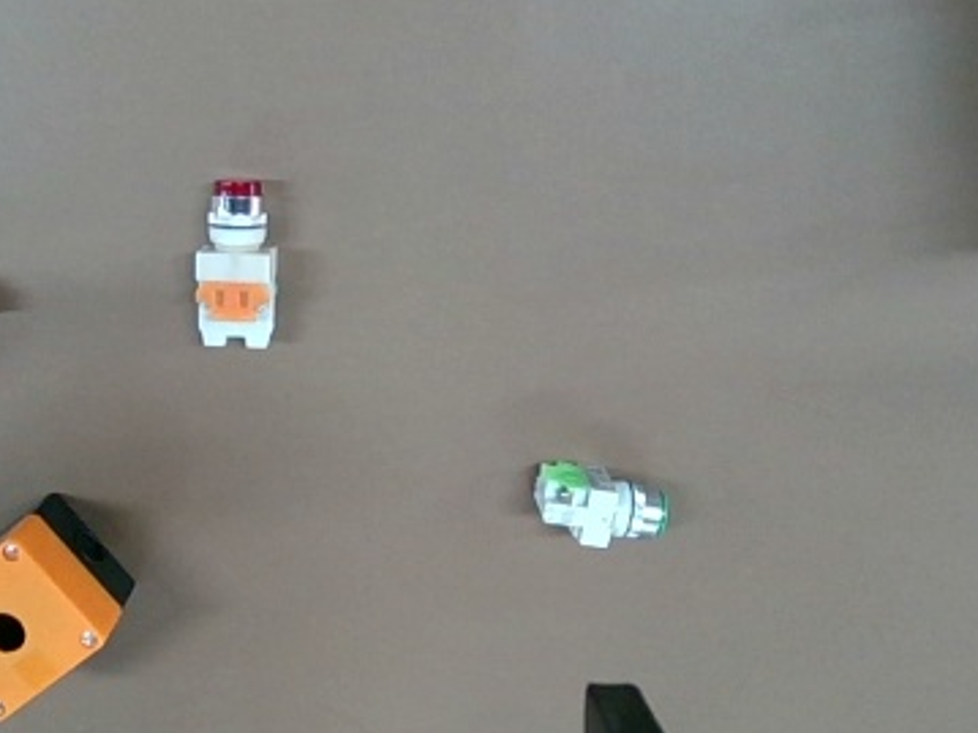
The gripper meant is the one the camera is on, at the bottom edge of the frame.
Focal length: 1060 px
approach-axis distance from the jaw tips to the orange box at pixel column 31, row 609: 345 millimetres.
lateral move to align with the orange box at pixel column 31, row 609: Left 145 millimetres.
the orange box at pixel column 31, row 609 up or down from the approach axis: Down.
